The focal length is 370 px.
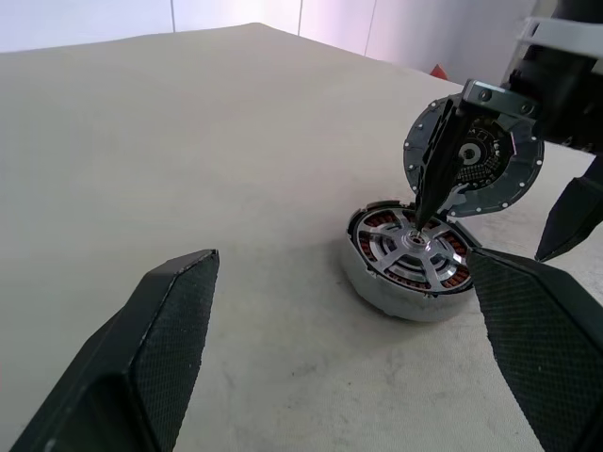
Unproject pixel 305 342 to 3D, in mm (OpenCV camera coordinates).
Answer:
(1, 62, 203)

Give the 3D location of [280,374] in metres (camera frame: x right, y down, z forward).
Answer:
(-0.012, 0.074, 0.187)

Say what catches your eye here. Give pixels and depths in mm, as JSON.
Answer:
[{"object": "lid", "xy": [477, 156], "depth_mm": 224}]

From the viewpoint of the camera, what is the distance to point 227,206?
287 millimetres

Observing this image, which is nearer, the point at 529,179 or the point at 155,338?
the point at 155,338

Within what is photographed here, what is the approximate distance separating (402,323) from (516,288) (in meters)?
0.148

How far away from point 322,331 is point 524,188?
0.147 metres

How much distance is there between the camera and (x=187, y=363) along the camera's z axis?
7.8 centimetres

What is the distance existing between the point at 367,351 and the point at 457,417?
5.2 cm

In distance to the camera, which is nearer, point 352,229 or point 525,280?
point 525,280

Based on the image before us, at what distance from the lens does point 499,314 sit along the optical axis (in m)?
0.087

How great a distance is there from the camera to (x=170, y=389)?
0.069 meters

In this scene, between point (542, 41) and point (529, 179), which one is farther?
point (529, 179)

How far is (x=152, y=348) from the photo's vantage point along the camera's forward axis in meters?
0.063

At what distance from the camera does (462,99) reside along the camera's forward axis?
0.596 ft

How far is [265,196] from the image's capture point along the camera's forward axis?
0.304 metres

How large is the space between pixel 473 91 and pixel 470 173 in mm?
71

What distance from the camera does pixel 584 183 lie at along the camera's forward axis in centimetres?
18.7
